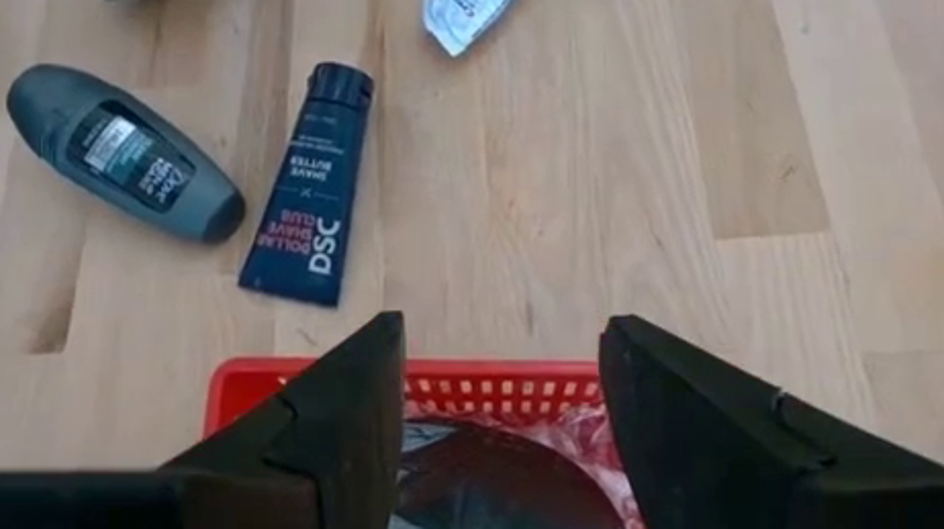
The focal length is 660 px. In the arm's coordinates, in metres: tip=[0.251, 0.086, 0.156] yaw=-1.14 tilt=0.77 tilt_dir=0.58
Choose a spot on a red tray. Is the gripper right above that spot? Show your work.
Red tray: at (454, 401)
Going straight down, the gripper lands at: (523, 424)
Error right in the image ≈ -0.023 m
Error up in the image ≈ 0.007 m
Image right, in the arm's axes = (cos(yaw), sin(yaw)) = (cos(-1.14), sin(-1.14)) = (0.418, -0.909)
Image up, in the arm's axes = (-sin(yaw), cos(yaw)) = (0.909, 0.418)
Move = error right × image right + error up × image up = -0.023 × (0.418, -0.909) + 0.007 × (0.909, 0.418) = (-0.003, 0.024) m
New position = tip + move = (0.251, 0.086) + (-0.003, 0.024) = (0.248, 0.110) m
Length of the move = √((-0.003)² + 0.024²) = 0.024 m
Lined up (within 0.02 m)? 0.024 ≥ 0.02, so no
